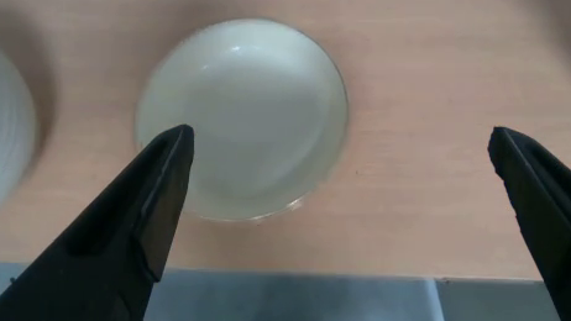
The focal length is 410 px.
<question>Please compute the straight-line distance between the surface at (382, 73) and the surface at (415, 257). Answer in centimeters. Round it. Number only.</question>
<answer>13</answer>
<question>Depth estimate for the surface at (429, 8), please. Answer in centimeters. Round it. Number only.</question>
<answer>30</answer>
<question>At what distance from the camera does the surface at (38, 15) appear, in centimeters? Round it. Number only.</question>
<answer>36</answer>
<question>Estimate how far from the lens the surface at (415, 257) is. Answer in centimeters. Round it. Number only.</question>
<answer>26</answer>
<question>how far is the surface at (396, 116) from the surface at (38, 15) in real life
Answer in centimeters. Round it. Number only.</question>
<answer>32</answer>
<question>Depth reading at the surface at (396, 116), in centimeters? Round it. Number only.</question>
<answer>28</answer>
